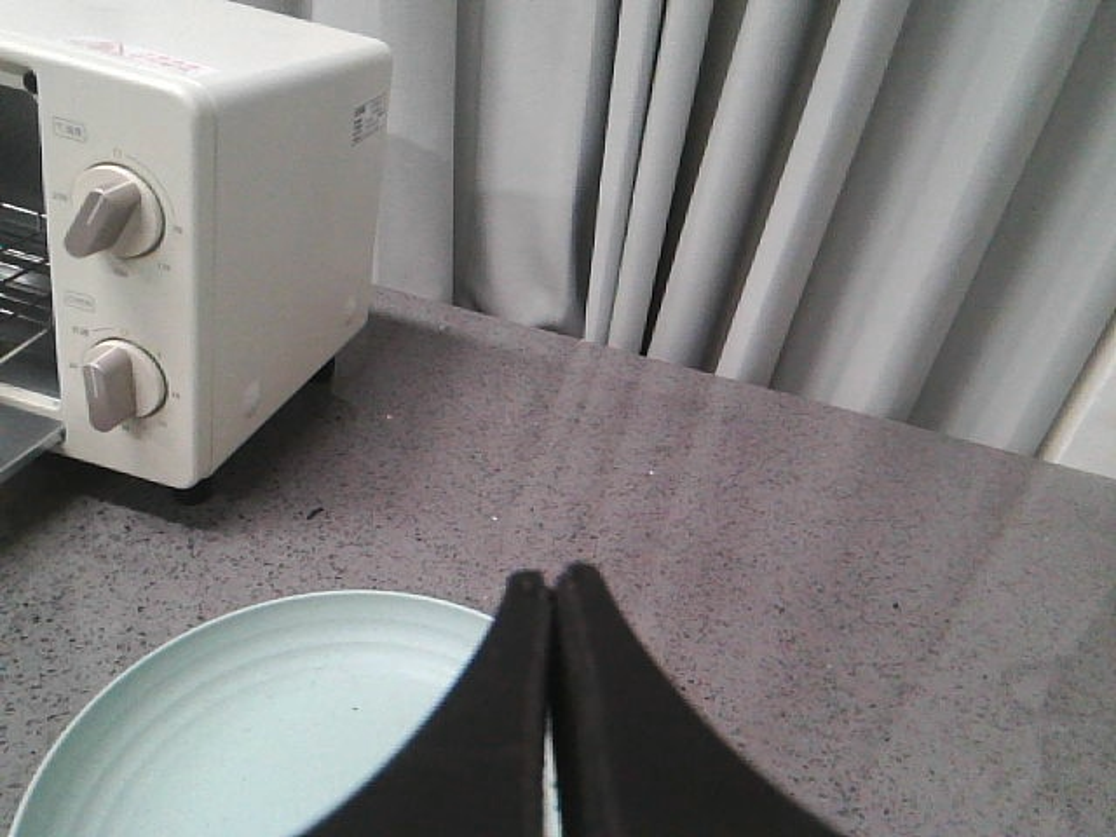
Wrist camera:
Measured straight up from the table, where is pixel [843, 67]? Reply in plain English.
Its height is 23.6 centimeters.
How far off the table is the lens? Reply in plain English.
The camera is at 28.1 centimeters.
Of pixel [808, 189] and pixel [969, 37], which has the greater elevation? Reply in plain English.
Pixel [969, 37] is higher.
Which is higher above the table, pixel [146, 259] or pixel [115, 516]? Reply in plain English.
It's pixel [146, 259].
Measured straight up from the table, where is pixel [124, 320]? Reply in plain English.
Its height is 10.6 centimeters.
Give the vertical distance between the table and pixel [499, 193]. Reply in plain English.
Its height is 8.7 centimeters.
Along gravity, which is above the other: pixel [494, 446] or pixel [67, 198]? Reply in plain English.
It's pixel [67, 198].
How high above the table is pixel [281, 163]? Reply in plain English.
Its height is 16.5 centimeters.
